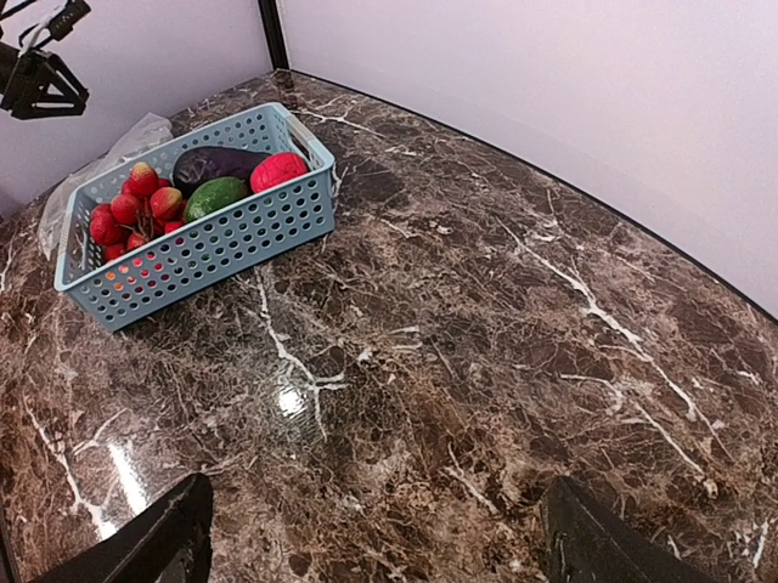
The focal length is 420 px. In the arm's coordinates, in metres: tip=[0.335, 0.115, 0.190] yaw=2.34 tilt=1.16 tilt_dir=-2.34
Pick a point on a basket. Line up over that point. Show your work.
Basket: pixel (276, 219)
Going straight down, the gripper lands at: (400, 558)
Offset right in the picture ≈ -0.107 m
Offset up in the picture ≈ 0.279 m
Picture right, in the arm's axes = (cos(yaw), sin(yaw)) = (cos(2.34), sin(2.34)) = (-0.696, 0.718)
Picture up, in the arm's axes = (-sin(yaw), cos(yaw)) = (-0.718, -0.696)
Move = offset right × picture right + offset up × picture up = -0.107 × (-0.696, 0.718) + 0.279 × (-0.718, -0.696) = (-0.126, -0.271) m
Target = tip + move = (0.335, 0.115) + (-0.126, -0.271) = (0.209, -0.156) m
Length of the move = √((-0.126)² + (-0.271)²) = 0.299 m
Lined up before the move (within 0.02 m)? 0.299 ≥ 0.02, so no
